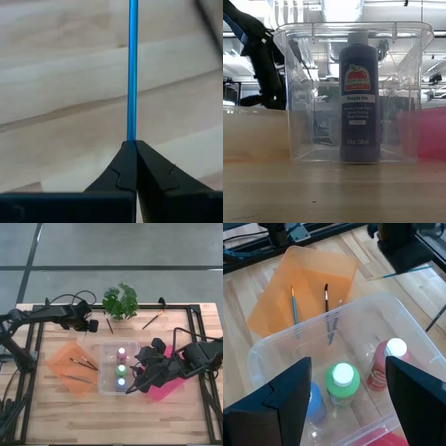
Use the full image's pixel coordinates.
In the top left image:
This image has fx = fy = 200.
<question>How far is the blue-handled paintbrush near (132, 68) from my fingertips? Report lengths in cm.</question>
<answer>4.3</answer>
